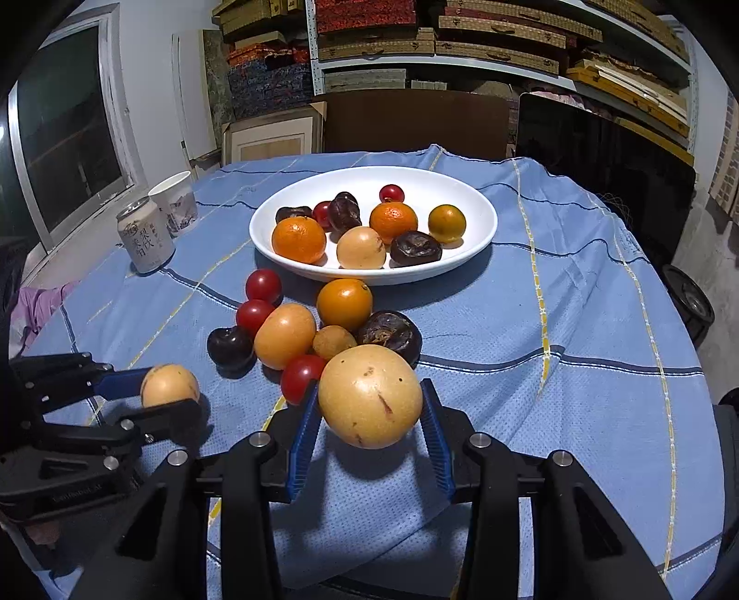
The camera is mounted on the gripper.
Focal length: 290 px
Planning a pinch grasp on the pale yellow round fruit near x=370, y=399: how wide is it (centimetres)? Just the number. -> 4
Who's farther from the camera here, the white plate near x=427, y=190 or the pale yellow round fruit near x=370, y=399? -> white plate
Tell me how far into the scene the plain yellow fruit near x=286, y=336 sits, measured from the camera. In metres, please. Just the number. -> 0.16
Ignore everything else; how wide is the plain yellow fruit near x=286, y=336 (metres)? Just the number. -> 0.04
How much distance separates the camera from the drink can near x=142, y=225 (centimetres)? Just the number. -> 25
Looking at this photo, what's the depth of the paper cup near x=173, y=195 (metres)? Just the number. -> 0.30
